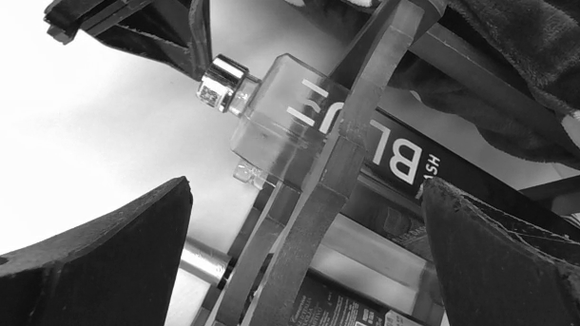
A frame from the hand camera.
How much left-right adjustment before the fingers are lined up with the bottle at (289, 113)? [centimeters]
1.1 centimetres to the left
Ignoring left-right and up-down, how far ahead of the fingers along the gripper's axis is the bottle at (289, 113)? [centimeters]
9.1 centimetres
